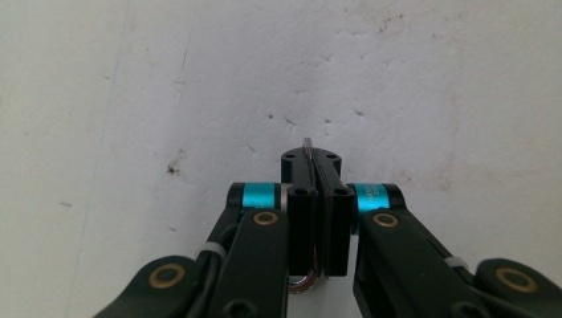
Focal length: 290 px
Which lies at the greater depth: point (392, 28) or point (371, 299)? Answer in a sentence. Point (392, 28), it's more distant.
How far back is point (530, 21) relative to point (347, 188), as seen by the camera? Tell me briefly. By about 4 cm.
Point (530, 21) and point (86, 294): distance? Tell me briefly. ~23 cm
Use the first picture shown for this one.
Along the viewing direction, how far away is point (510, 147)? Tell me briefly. Depth: 12 cm.
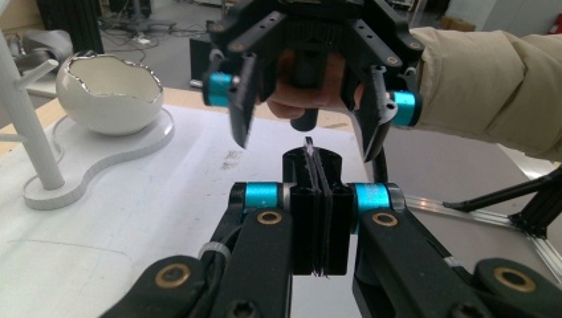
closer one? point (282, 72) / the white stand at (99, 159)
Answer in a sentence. I'd say point (282, 72).
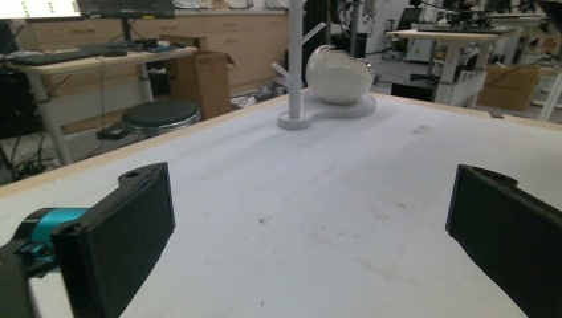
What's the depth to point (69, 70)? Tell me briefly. Roughly 110 cm from the viewpoint.
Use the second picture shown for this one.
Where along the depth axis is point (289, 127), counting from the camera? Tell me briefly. 55 cm.
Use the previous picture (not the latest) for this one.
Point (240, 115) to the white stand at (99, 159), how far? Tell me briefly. Just about 33 cm.
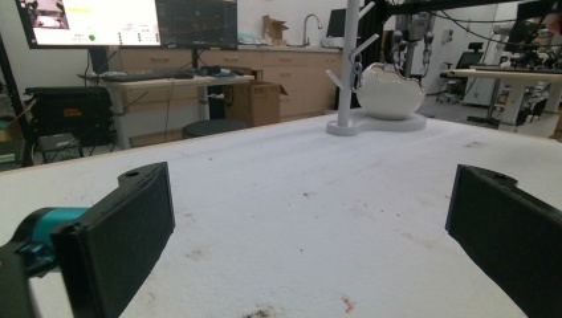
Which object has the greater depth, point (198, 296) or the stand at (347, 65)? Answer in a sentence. The more distant is the stand at (347, 65).
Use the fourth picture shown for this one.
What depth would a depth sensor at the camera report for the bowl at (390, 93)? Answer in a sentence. Its depth is about 54 cm.
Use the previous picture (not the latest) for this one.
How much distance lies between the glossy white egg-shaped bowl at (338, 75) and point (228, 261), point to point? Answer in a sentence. The distance is about 40 cm.
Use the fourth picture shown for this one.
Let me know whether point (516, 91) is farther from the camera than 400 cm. no
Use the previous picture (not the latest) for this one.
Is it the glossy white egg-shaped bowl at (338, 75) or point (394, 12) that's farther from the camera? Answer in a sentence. The farther one is point (394, 12).
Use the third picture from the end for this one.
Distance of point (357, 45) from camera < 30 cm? yes
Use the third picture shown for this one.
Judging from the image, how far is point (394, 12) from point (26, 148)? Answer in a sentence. The distance is about 513 cm.
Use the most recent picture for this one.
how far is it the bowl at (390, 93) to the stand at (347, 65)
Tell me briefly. Looks like 12 cm.
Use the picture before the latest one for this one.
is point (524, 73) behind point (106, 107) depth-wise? yes
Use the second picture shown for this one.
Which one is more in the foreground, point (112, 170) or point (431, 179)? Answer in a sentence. The nearer one is point (112, 170).
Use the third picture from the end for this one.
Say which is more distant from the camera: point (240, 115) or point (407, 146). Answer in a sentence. Point (407, 146) sits farther back.
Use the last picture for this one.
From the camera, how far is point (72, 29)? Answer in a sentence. It's 133 cm away.
